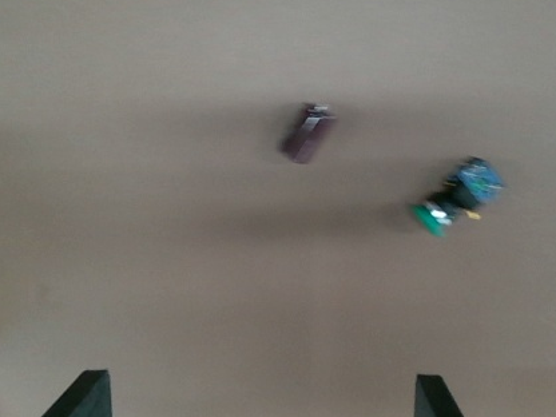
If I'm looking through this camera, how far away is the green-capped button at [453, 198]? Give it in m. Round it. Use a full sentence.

The camera sees the green-capped button at [453, 198] at a depth of 0.47 m.

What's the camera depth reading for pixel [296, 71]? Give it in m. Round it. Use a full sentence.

The distance between the lens and pixel [296, 71] is 0.47 m.

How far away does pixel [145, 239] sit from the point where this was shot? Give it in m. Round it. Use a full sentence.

The depth of pixel [145, 239] is 0.52 m.

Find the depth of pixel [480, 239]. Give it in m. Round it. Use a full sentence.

From where the picture was taken, pixel [480, 239] is about 0.50 m away.

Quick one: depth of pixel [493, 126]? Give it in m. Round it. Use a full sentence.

Along the camera's viewing axis, pixel [493, 126] is 0.47 m out.

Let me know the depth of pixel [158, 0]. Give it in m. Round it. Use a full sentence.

Pixel [158, 0] is at a depth of 0.46 m.

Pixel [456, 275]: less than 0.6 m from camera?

yes

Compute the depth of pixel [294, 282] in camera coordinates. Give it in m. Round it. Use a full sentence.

The depth of pixel [294, 282] is 0.52 m.

